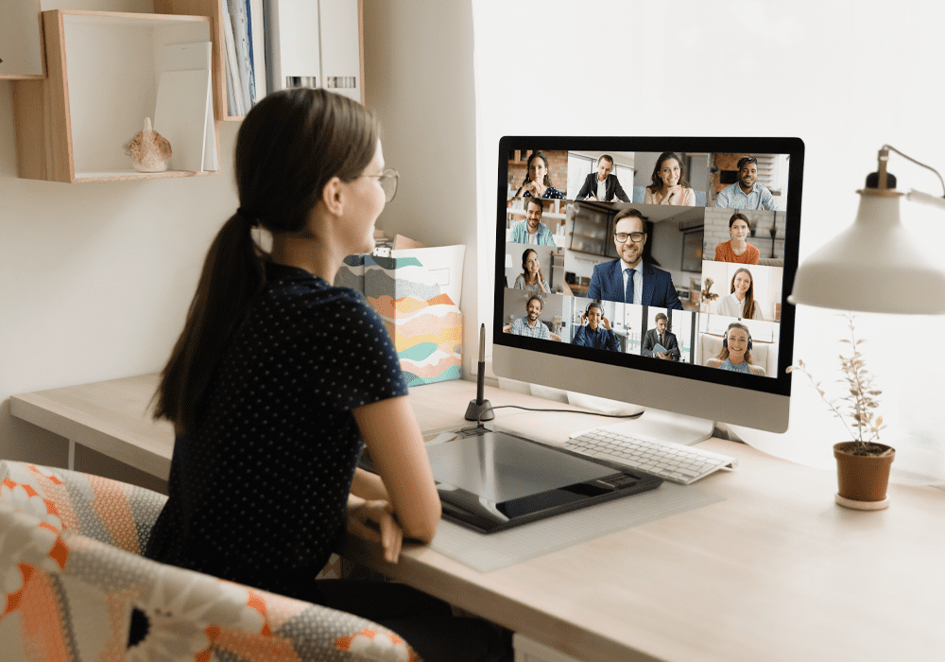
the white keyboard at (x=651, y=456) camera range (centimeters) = 219
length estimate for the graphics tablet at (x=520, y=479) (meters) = 0.43
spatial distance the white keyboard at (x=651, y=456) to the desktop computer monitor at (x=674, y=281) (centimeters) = 27
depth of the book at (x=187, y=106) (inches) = 103
